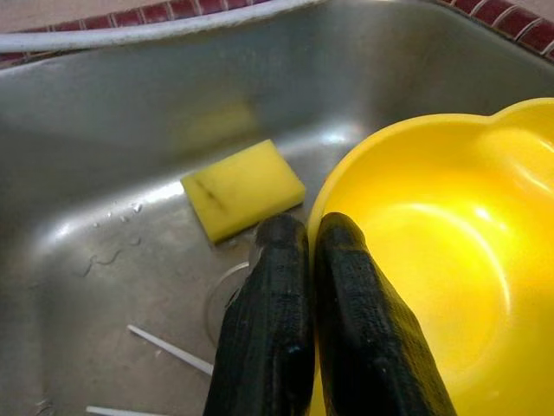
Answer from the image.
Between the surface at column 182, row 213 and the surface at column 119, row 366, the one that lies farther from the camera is the surface at column 182, row 213.
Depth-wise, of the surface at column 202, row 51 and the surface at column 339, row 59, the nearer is the surface at column 202, row 51.
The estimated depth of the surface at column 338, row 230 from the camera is 87 millimetres.
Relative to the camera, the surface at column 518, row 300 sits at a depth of 141 millimetres.
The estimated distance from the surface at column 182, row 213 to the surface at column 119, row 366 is 127 millimetres.
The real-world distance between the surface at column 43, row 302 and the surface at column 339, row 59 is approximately 303 millimetres.
